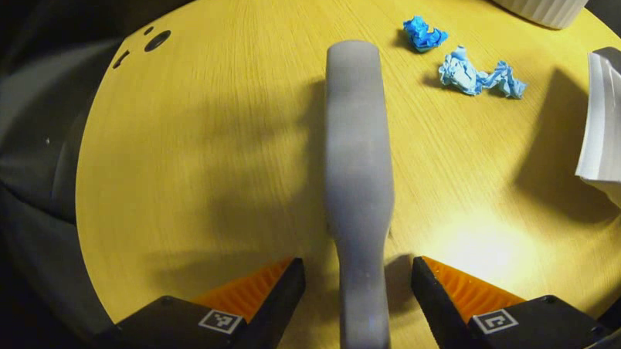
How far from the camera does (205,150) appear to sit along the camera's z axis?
194mm

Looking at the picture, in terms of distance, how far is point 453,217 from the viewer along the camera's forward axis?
0.472 ft

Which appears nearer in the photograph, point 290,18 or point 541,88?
point 541,88

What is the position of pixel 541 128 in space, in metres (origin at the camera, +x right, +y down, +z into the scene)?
(0.201, -0.042, 0.142)

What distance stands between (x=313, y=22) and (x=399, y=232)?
0.251m

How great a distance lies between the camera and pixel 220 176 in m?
0.184

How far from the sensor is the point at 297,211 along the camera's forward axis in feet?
0.542

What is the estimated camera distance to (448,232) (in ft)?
0.465

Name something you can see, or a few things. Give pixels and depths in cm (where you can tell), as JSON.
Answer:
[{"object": "yellow table", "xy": [212, 178], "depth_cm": 18.5}, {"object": "broom", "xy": [358, 178]}, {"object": "trash", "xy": [478, 78], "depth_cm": 16.1}]

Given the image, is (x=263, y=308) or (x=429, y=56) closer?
(x=263, y=308)

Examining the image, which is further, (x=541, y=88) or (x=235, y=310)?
(x=541, y=88)

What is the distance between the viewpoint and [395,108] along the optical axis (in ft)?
0.575

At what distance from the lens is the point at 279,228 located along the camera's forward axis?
0.164 metres

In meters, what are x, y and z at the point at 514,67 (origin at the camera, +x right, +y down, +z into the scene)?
(0.203, -0.122, 0.164)

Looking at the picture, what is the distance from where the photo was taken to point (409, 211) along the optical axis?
0.498ft

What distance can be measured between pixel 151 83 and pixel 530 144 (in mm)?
413

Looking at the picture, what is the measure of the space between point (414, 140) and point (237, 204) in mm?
139
